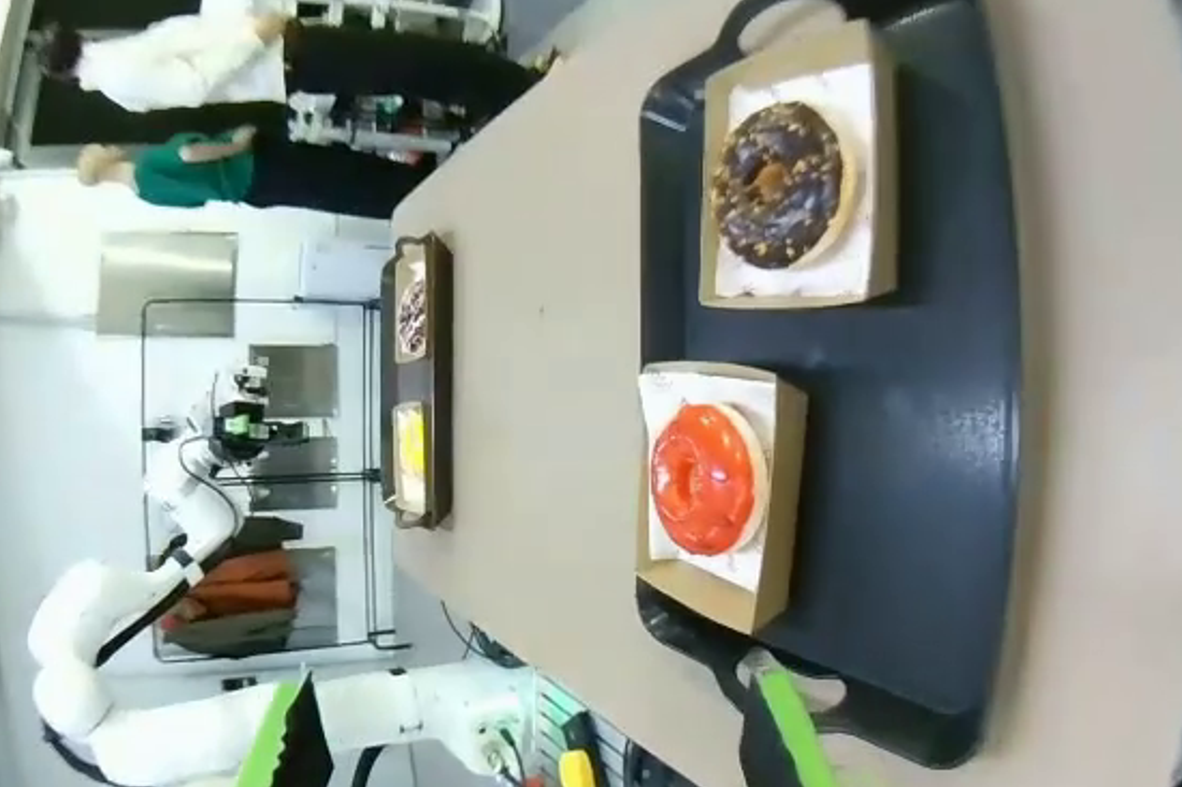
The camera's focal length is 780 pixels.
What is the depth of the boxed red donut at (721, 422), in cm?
46.1
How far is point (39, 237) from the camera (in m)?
3.81
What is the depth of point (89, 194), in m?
3.91
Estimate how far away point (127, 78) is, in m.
2.00
